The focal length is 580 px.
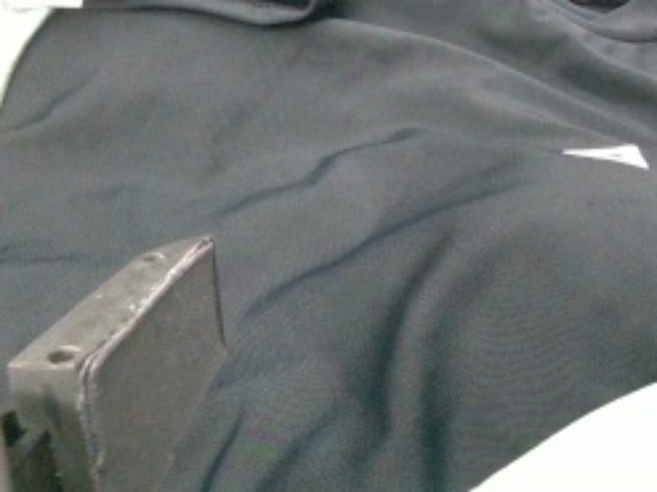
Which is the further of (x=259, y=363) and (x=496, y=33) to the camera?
(x=496, y=33)

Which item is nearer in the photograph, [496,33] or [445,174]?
[445,174]

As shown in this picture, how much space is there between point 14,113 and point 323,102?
0.331ft

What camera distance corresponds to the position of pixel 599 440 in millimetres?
121

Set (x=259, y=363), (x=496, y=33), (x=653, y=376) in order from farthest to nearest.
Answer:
(x=496, y=33), (x=259, y=363), (x=653, y=376)

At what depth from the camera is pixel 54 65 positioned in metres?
0.205

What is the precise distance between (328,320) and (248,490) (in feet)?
0.137

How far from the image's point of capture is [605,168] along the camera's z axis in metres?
0.140

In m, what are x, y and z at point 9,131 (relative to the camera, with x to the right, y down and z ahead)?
(-0.100, -0.037, 0.196)

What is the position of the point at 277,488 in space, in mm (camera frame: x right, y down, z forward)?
(-11, 53, 131)

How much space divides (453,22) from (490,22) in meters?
0.014

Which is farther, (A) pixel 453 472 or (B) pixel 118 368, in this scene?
(A) pixel 453 472

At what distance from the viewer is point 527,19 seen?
19.9cm

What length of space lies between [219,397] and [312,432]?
2.6cm

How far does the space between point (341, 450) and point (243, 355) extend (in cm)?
3.6

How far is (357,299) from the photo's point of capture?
0.144m

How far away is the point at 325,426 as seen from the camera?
0.134 m

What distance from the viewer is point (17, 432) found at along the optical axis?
69 mm

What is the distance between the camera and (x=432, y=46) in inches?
7.94

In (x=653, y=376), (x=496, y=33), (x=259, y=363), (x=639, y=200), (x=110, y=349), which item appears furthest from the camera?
(x=496, y=33)

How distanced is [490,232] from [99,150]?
128mm

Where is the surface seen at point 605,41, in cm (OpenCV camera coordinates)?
(10.0, -7.4, 19.4)

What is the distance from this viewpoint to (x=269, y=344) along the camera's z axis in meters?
0.150
